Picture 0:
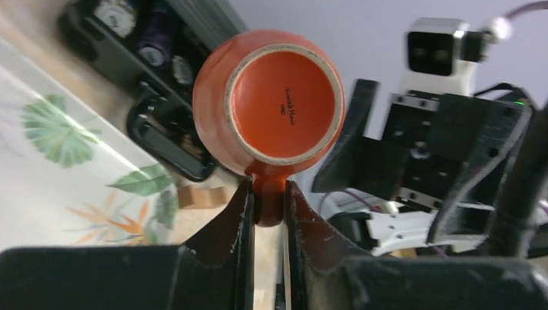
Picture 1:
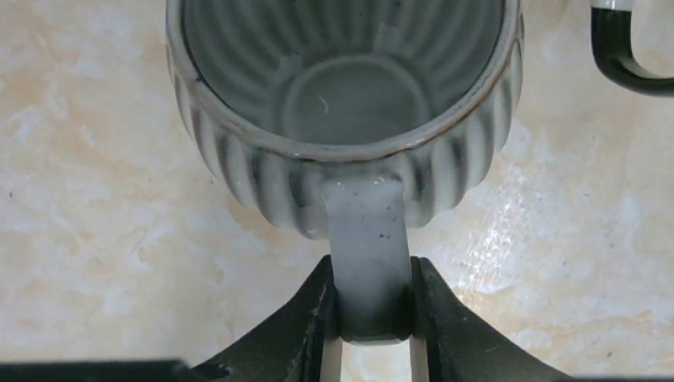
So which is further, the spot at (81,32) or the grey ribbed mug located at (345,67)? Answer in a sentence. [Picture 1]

Out of the spot at (81,32) and the grey ribbed mug located at (345,67), the one further from the camera is the spot at (81,32).

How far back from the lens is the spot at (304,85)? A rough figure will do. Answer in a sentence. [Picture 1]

The camera depth at the spot at (304,85) is 16 centimeters.

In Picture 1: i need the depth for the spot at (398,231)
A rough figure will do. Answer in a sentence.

Relative to the camera, the spot at (398,231) sits at a depth of 12 centimeters.

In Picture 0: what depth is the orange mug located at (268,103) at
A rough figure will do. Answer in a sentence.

Looking through the camera, the orange mug located at (268,103) is about 11 centimeters away.

